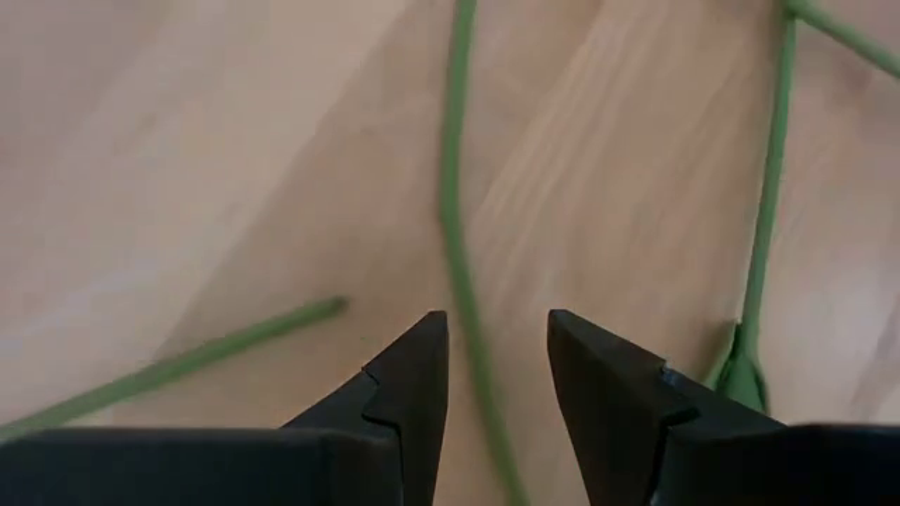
Along the gripper's pointing direction, the thin green stem @ (453, 239) lies ahead of the fingertips by 0.9 inches.
The horizontal offset in the image from the tool tip to the thin green stem @ (453, 239) is 0.4 inches to the left.
From the hand camera's perspective, the thin green stem @ (453, 239) is offset from the gripper centerline by 0.7 inches up.
